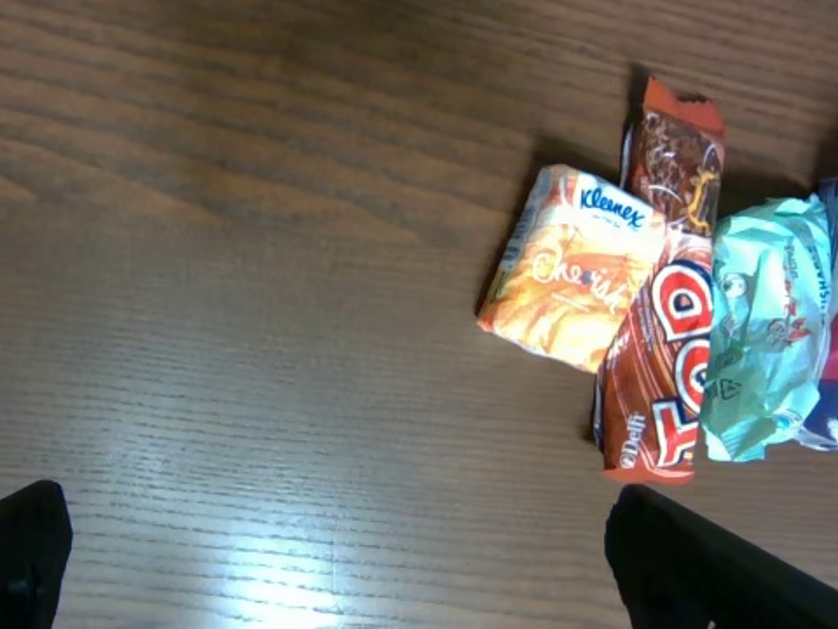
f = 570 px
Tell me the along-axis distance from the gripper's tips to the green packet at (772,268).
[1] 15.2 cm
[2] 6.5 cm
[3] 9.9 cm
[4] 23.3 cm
1
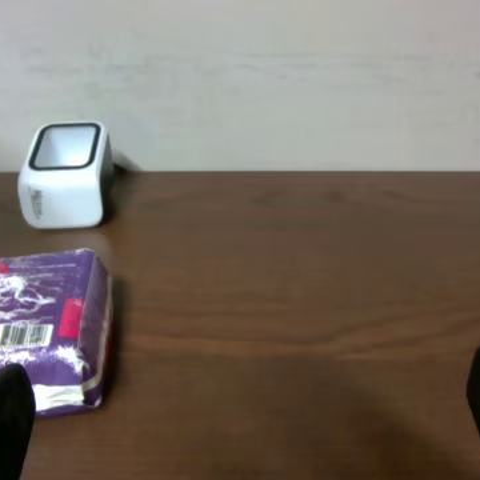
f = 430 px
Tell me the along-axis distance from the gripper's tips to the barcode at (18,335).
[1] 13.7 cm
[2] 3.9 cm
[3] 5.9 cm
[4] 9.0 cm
1
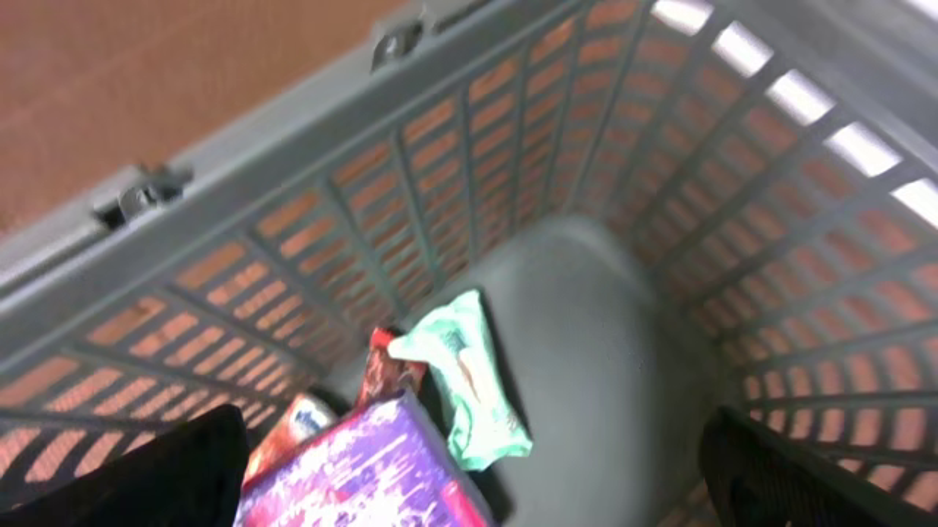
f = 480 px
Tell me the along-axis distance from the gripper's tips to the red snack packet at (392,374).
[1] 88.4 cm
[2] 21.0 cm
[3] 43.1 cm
2
